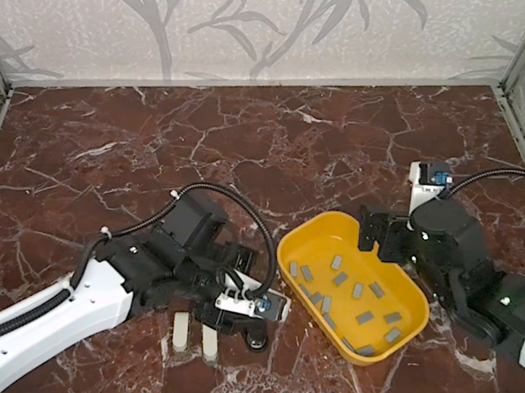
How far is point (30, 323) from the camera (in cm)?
48.3
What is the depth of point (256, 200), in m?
1.046
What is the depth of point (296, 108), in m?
1.202
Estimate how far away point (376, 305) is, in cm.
91.1
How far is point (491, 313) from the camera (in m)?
0.556
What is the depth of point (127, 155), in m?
1.111
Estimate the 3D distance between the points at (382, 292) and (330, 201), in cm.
19.9
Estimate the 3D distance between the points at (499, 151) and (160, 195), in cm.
71.3
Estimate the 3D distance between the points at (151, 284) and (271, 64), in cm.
76.3
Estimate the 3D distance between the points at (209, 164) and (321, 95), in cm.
32.1
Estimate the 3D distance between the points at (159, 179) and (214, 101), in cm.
24.0
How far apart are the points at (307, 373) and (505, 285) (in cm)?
38.0
